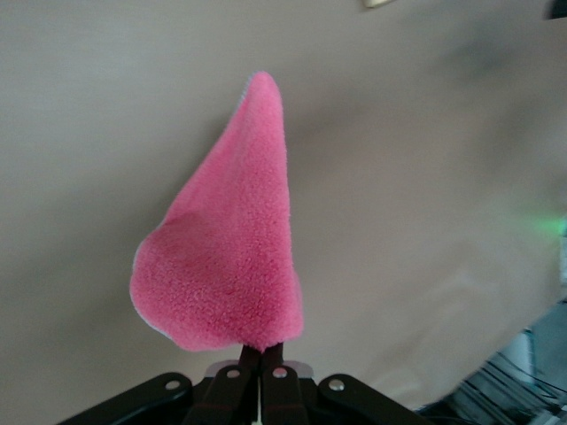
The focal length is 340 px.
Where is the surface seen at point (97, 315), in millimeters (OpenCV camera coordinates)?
(-258, 136, 467)

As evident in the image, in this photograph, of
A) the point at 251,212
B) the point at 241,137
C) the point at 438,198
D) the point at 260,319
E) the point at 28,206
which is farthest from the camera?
the point at 438,198

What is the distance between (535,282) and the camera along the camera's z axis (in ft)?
2.870

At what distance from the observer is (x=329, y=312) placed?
0.628 metres

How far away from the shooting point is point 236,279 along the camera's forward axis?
5.77 inches

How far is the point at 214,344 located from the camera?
0.450 feet

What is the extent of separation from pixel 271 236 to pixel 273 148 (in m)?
0.048

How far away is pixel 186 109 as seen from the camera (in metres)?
0.443

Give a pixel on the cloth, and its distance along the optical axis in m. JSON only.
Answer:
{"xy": [227, 257], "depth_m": 0.153}

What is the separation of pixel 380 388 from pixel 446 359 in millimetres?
190

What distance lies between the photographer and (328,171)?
1.802ft

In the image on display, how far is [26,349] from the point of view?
0.443 metres

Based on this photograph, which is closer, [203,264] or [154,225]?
[203,264]

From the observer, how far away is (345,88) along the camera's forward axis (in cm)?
52.4

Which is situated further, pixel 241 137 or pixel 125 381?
pixel 125 381

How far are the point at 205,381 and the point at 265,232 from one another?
0.211ft

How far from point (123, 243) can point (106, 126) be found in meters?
0.151

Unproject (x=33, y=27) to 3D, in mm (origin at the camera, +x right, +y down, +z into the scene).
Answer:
(-268, -200, 362)
